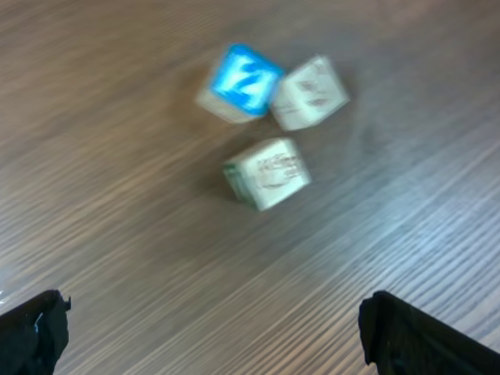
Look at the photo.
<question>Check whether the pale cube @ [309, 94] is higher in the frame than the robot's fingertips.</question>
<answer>yes</answer>
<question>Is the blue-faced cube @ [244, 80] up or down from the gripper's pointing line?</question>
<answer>up</answer>
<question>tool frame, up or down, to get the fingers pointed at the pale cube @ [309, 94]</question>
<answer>up</answer>
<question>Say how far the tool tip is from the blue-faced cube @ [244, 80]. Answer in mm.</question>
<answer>~120 mm</answer>
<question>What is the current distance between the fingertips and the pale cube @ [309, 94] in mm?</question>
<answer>~134 mm</answer>
